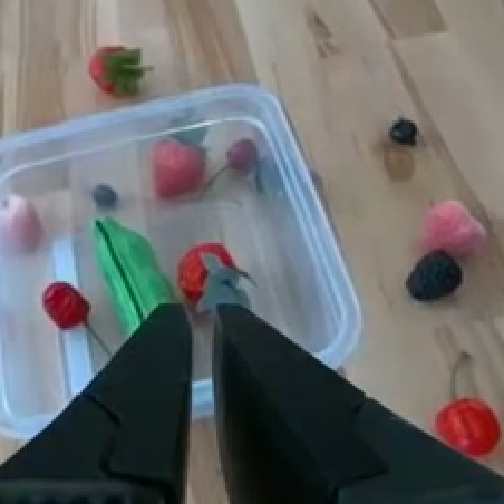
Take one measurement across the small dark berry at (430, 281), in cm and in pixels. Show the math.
True size ≈ 2.8 cm
Edge pixels: (414, 298), (453, 258)
Apparent size = √((453 − 414)² + (298 − 258)²) = 56 px
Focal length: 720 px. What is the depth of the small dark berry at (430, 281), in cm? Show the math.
Depth = focal length × true size / apparent size = 720 × 2.8 / 56 = 36.0 cm
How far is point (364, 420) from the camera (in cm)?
7.0
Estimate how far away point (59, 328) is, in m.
0.402
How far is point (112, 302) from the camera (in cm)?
39.9
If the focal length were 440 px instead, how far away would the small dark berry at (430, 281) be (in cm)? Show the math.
Depth = focal length × true size / apparent size = 440 × 2.8 / 56 = 22.0 cm
